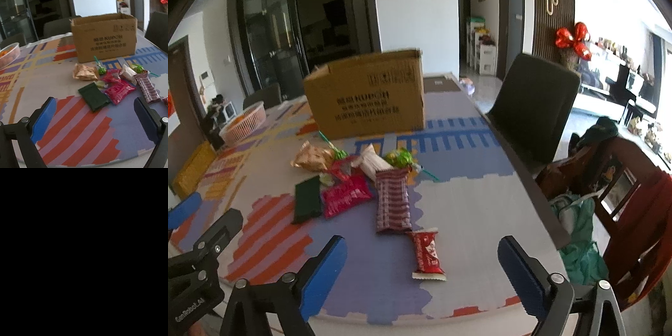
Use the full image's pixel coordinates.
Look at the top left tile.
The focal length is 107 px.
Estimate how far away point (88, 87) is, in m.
0.29
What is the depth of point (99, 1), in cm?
128.4
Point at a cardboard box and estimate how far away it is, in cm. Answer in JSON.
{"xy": [105, 37], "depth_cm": 35.3}
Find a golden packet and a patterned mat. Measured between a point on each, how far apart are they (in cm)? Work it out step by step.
Golden packet: pixel (85, 72), depth ≈ 31.2 cm
Patterned mat: pixel (70, 124), depth ≈ 21.6 cm
Gap across the image ≈ 12.1 cm
Depth gap = 31.2 - 21.6 = 9.6 cm
Total distance = √(gap across the image² + depth gap²) = √(12.1² + 9.6²) = 15.4 cm
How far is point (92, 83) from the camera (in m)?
0.30
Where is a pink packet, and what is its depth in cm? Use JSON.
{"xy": [120, 90], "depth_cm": 26.0}
